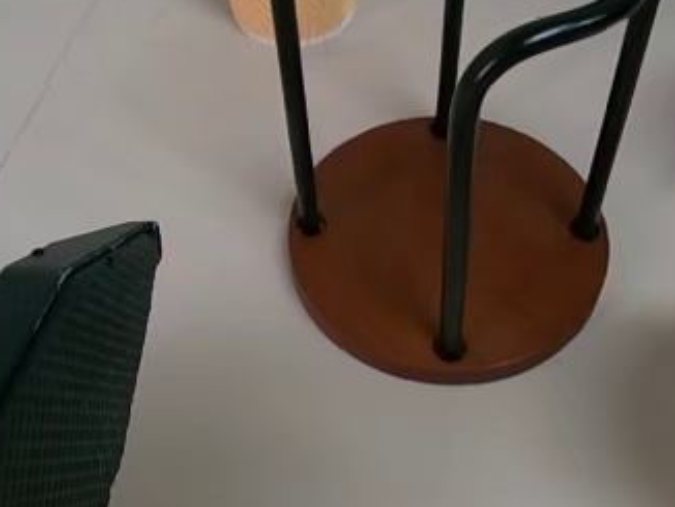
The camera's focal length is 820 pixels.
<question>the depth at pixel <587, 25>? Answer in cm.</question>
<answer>Looks like 15.2 cm.</answer>
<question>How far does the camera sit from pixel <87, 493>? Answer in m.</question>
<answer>The camera is 0.082 m from pixel <87, 493>.</answer>
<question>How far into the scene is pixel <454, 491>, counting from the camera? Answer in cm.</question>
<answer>Its depth is about 22.7 cm.</answer>
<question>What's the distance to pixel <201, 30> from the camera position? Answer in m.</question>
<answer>The depth is 0.346 m.</answer>
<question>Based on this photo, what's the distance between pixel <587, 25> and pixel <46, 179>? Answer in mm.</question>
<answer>Around 216 mm.</answer>
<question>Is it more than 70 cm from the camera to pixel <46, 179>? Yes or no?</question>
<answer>No</answer>
